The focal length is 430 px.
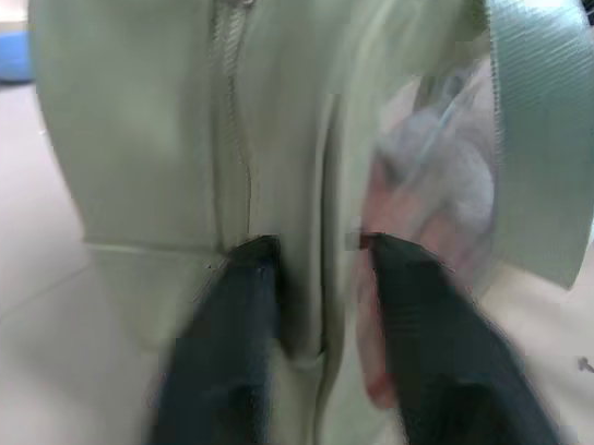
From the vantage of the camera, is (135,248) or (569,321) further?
(569,321)

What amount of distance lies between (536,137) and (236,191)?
6.6 centimetres

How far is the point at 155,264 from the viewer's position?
12.7 cm

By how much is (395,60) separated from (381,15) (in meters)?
0.010

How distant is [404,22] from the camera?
0.080 m

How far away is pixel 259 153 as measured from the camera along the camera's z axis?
8.9cm

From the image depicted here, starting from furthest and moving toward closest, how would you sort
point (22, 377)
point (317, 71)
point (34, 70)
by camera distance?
point (22, 377) > point (34, 70) > point (317, 71)

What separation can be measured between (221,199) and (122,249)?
4.3 centimetres

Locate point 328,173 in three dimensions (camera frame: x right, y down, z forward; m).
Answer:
(0.006, -0.009, 0.079)

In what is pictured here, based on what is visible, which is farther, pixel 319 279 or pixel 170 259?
pixel 170 259

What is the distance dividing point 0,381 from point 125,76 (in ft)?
0.502

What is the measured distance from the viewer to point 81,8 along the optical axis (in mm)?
92

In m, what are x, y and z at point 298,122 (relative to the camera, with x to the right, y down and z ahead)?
(0.000, -0.018, 0.077)

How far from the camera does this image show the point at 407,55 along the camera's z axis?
0.086 m

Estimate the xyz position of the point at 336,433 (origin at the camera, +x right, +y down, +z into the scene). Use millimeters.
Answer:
(10, 56, 114)

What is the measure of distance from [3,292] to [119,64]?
0.175 m

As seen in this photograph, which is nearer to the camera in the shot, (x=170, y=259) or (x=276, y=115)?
(x=276, y=115)

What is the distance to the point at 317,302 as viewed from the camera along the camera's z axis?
8.6 centimetres

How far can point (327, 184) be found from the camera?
0.080 meters

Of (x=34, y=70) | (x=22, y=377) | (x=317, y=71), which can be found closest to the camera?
(x=317, y=71)

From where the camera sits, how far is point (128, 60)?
9.7 centimetres

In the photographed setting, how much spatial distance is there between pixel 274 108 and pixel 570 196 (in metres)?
0.071

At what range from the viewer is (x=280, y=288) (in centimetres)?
8.7
